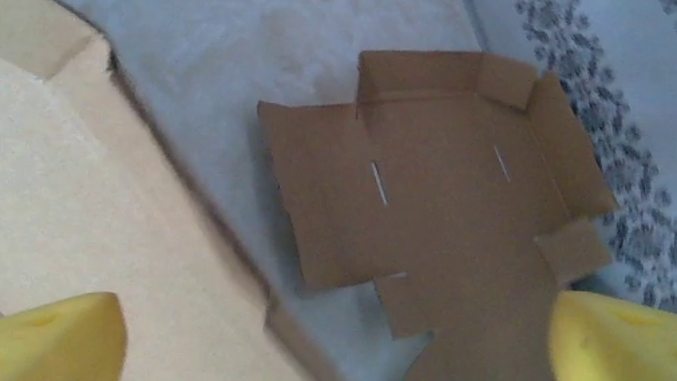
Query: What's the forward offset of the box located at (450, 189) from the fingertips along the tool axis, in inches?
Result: approximately 13.0 inches
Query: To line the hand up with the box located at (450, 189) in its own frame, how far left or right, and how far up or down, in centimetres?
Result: 10.3 centimetres to the right, then 18.7 centimetres down
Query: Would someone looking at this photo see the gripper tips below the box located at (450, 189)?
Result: yes
